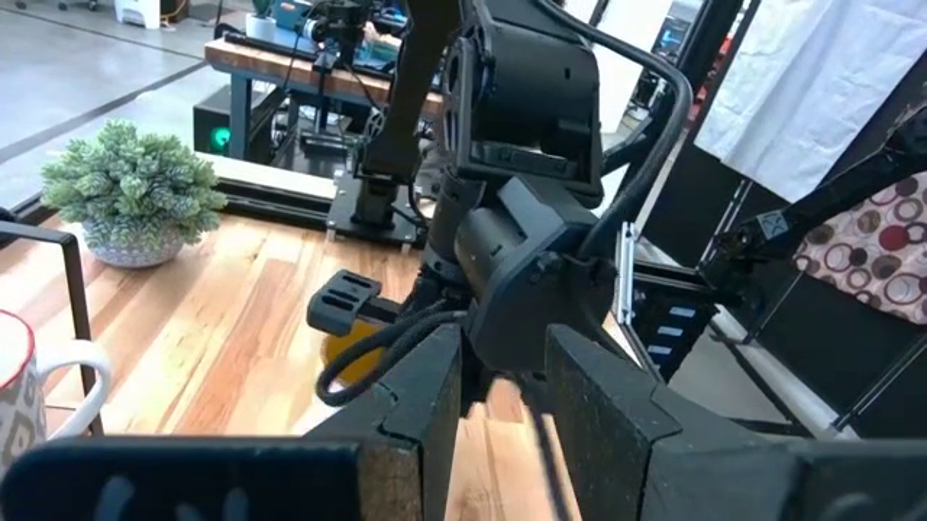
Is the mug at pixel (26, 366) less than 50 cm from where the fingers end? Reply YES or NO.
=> YES
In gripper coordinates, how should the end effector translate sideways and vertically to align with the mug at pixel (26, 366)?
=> 21.1 cm left and 6.1 cm down.
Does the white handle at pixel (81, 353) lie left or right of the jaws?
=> Left.
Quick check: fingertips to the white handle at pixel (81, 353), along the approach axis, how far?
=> 10.8 cm forward.
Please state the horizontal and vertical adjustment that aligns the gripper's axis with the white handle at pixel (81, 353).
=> 20.6 cm left and 6.8 cm down.
